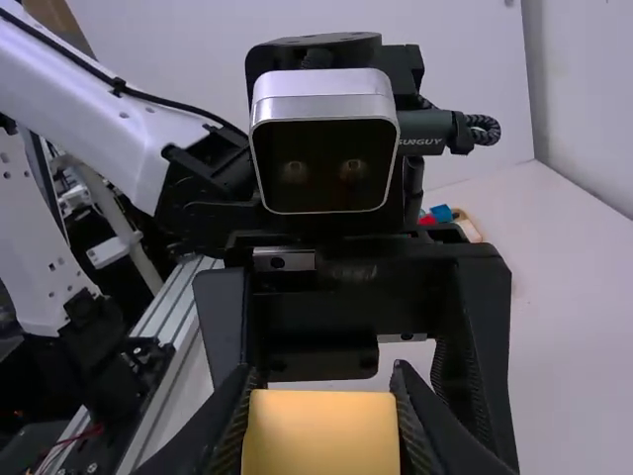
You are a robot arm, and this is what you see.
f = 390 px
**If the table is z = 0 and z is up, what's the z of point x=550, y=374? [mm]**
Its height is 0 millimeters.

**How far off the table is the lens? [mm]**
The camera is at 351 millimeters.

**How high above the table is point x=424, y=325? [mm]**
Its height is 235 millimeters.

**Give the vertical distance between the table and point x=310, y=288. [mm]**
Its height is 264 millimeters.

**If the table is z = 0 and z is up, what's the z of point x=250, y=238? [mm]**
It's 285 millimeters up.

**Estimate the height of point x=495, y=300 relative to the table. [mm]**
It's 258 millimeters up.

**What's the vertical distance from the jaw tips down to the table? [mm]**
The drop is 277 millimeters.

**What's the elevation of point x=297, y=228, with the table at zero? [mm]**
Its height is 283 millimeters.

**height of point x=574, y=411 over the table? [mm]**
It's 0 millimeters up.

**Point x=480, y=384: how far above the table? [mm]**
Its height is 250 millimeters.

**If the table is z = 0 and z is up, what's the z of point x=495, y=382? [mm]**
Its height is 250 millimeters.

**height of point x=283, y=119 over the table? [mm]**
It's 333 millimeters up.

